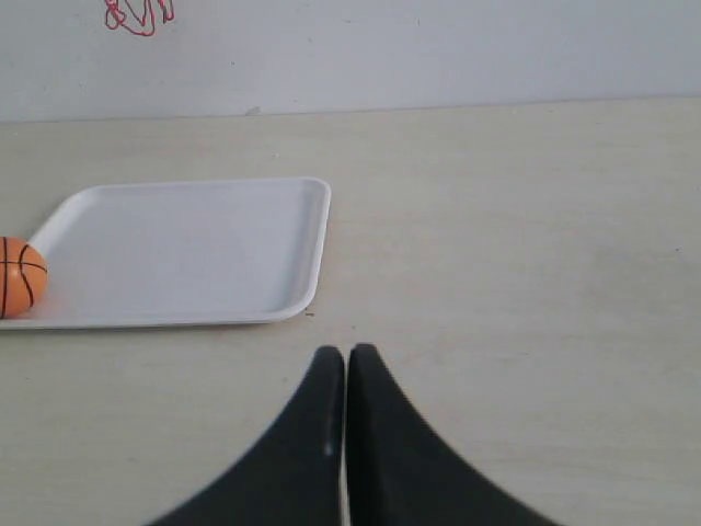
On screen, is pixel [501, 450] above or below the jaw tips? below
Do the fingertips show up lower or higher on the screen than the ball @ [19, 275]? lower
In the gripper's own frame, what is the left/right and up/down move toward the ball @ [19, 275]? left: 232 mm; down: 87 mm
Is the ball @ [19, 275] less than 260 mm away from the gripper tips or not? no
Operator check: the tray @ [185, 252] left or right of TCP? left
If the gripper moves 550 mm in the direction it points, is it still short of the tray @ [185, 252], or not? no
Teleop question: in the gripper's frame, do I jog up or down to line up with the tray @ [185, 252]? down
